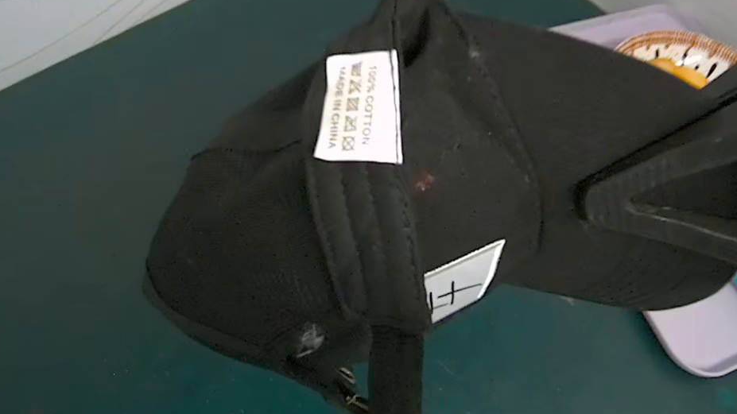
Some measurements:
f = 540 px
real length of the white care label @ (357, 103) - 0.030 m
width of the white care label @ (357, 103) in scene - 0.021 m
the white care label @ (357, 103) depth - 0.144 m
